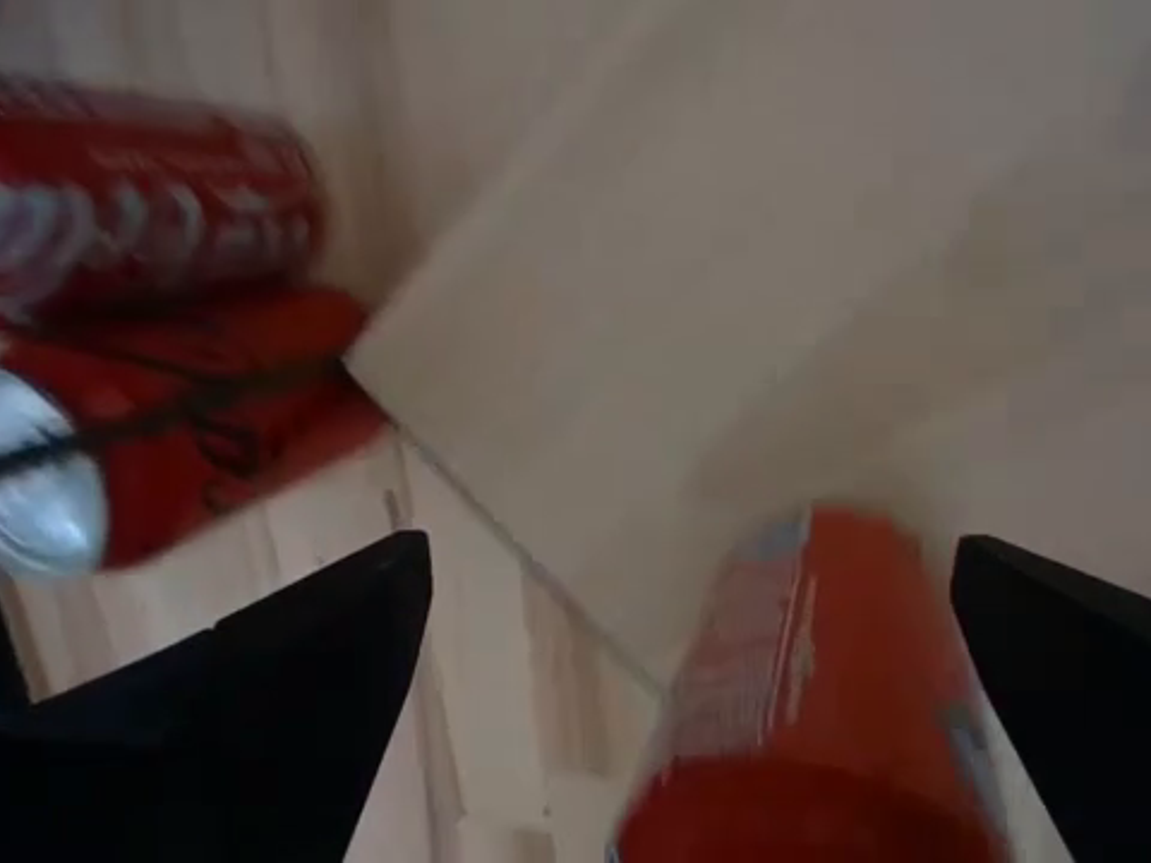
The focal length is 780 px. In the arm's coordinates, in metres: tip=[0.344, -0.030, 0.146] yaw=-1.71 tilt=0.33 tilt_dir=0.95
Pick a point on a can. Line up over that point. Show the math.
Can: at (818, 696)
Spot straight below the gripper: (779, 438)
Error right in the image ≈ 0.016 m
Error up in the image ≈ -0.026 m
Image right, in the arm's axes = (cos(yaw), sin(yaw)) = (cos(-1.71), sin(-1.71)) = (-0.139, -0.990)
Image up, in the arm's axes = (-sin(yaw), cos(yaw)) = (0.990, -0.139)
Move = error right · image right + error up · image up = 0.016 · (-0.139, -0.990) + (-0.026) · (0.990, -0.139) = (-0.028, -0.012) m
Target = tip + move = (0.344, -0.030) + (-0.028, -0.012) = (0.316, -0.042) m
Distance to move = √((-0.028)² + (-0.012)²) = 0.030 m
Lined up before moving (within 0.02 m)? 0.030 ≥ 0.02, so no
